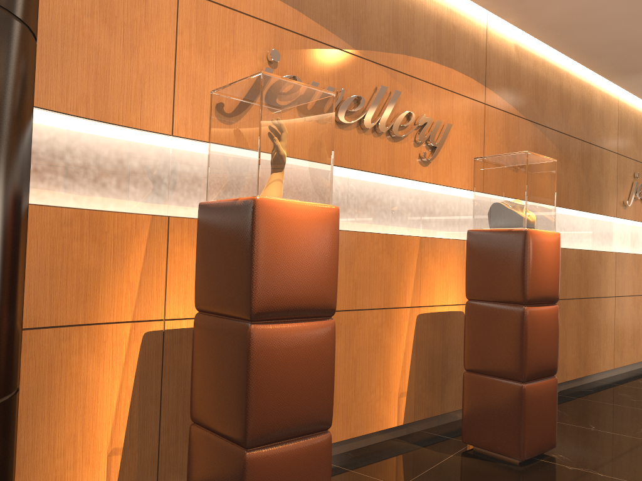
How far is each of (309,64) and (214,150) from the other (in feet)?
3.98

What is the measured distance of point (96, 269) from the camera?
8.24ft

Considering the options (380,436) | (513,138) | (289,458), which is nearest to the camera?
(289,458)

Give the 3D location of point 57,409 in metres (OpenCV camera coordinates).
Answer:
(-1.13, 0.73, 2.39)

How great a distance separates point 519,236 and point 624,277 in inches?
152

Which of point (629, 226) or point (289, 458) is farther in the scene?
point (629, 226)

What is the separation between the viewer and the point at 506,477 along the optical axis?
330 cm

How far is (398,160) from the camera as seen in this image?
391 cm

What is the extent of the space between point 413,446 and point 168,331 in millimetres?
1978

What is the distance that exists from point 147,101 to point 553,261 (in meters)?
2.72

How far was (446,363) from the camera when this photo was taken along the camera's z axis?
4.28 meters

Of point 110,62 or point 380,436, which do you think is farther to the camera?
point 380,436

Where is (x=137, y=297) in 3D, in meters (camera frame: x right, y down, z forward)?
(-0.88, 0.27, 2.66)

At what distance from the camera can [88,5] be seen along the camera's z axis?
8.13 ft

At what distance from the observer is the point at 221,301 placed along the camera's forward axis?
2.28m

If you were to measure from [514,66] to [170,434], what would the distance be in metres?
4.15

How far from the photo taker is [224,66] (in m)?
2.97

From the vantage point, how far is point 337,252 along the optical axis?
242 cm

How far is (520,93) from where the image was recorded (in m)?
5.01

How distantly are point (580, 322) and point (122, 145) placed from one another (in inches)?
199

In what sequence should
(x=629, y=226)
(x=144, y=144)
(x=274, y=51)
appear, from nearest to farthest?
(x=144, y=144) < (x=274, y=51) < (x=629, y=226)

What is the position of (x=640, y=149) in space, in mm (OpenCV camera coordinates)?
(3993, -1132, 6949)

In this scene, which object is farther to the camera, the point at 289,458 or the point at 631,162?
the point at 631,162
